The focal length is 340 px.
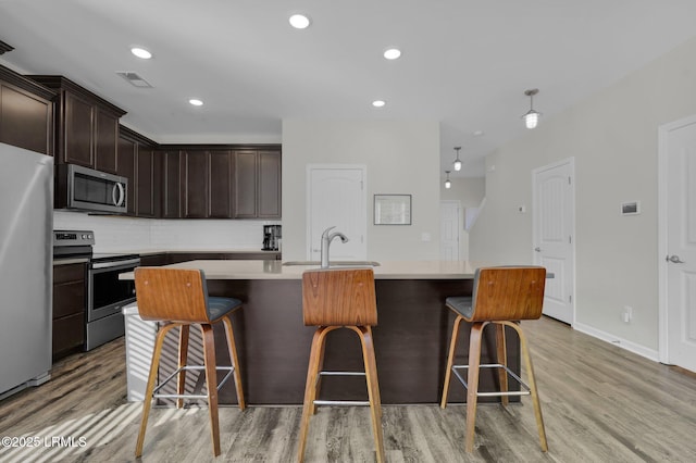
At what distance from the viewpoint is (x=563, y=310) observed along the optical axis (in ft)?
13.9

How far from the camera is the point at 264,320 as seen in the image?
215cm

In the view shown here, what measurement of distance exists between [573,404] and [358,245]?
9.31ft

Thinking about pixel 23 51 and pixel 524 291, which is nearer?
pixel 524 291

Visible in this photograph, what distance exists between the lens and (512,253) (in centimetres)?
541

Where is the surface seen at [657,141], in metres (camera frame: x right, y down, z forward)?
(2.70, -0.78, 2.99)

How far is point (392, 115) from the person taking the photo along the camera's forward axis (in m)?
4.33

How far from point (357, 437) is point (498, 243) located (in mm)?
4913

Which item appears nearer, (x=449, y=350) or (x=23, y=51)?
(x=449, y=350)

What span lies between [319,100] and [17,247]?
2.91 m

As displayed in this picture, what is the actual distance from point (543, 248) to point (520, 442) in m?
3.41

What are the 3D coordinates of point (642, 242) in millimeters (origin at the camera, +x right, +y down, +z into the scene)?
(2682, 104, 3123)

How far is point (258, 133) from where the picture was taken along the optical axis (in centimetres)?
511

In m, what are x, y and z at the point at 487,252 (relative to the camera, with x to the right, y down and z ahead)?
(2.61, 0.40, 6.41)

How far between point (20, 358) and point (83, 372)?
52 cm

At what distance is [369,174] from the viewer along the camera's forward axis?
4.52 m

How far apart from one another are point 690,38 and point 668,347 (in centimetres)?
248

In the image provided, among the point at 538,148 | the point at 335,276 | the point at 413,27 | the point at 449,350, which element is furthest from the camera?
the point at 538,148

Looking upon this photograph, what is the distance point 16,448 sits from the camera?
1786mm

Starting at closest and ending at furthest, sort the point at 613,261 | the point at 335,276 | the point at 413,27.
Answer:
the point at 335,276, the point at 413,27, the point at 613,261

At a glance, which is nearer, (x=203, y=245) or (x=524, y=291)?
(x=524, y=291)

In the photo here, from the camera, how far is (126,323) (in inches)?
88.7

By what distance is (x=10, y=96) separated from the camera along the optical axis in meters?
2.73
